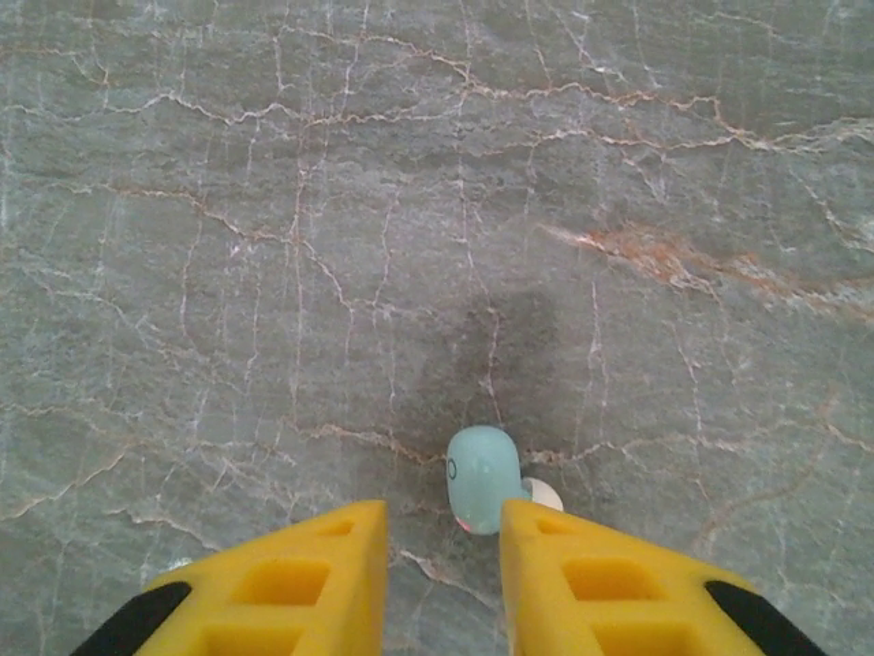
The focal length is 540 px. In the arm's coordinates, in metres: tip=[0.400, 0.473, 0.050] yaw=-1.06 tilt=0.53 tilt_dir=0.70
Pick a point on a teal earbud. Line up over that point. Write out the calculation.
Teal earbud: at (484, 477)
Spot straight below the gripper: (452, 502)
Gap right in the image ≈ 0.007 m
Gap up in the image ≈ 0.006 m
Image right, in the arm's axes = (cos(yaw), sin(yaw)) = (cos(-1.06), sin(-1.06)) = (0.489, -0.872)
Image up, in the arm's axes = (-sin(yaw), cos(yaw)) = (0.872, 0.489)
Move = gap right · image right + gap up · image up = 0.007 · (0.489, -0.872) + 0.006 · (0.872, 0.489) = (0.009, -0.003) m
Target = tip + move = (0.400, 0.473) + (0.009, -0.003) = (0.409, 0.470) m
Length of the move = √(0.009² + (-0.003)²) = 0.009 m
Already lined up (within 0.02 m)? 0.009 < 0.02, so yes
